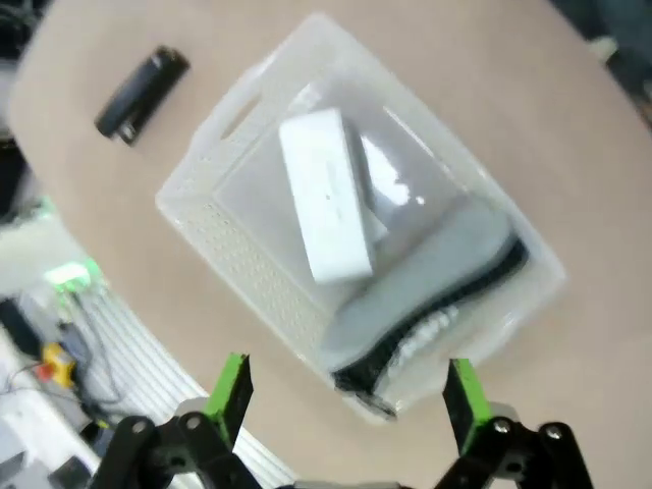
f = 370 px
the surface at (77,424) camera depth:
28.2 inches
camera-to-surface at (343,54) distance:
11.8 inches
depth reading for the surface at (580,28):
9.9 inches
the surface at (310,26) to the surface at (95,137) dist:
12.5 inches
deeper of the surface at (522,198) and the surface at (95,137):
the surface at (95,137)
